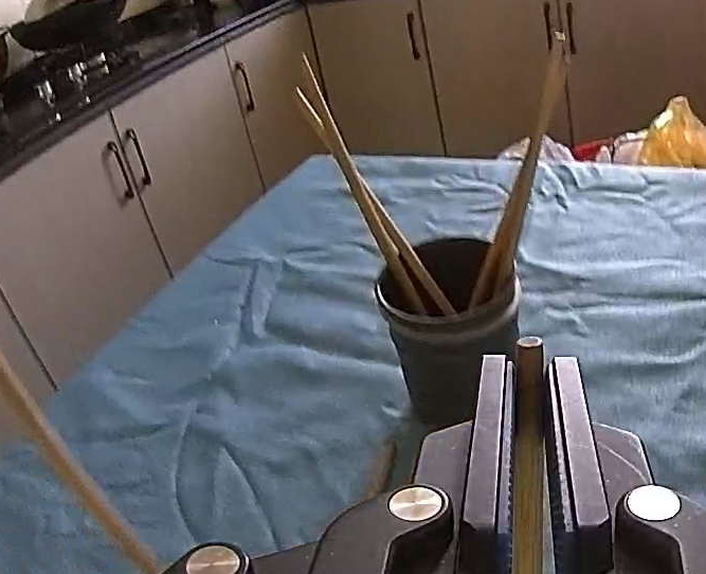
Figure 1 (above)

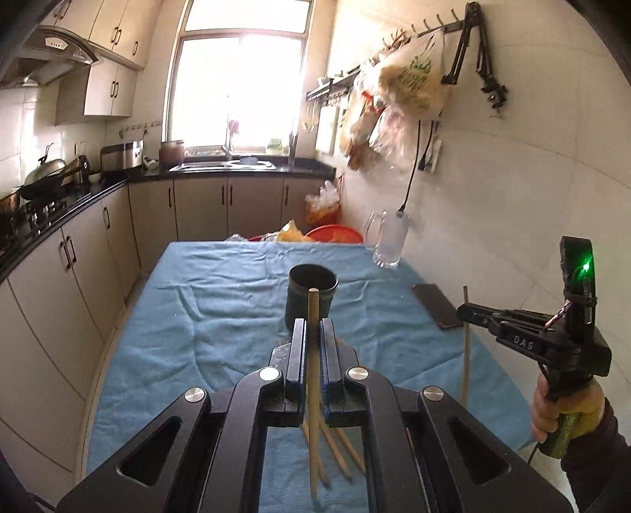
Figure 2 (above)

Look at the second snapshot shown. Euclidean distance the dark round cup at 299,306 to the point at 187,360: 20.1 cm
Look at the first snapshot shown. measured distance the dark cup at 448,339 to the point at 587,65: 134.1 cm
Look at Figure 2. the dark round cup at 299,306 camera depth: 37.9 cm
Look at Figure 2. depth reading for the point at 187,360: 31.5 cm
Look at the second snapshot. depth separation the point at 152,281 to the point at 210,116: 121.4 cm
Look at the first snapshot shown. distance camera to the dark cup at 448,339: 35.0 cm
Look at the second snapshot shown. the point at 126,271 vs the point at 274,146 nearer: The point at 126,271
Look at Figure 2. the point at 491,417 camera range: 25.8 cm
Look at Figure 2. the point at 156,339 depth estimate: 33.1 cm
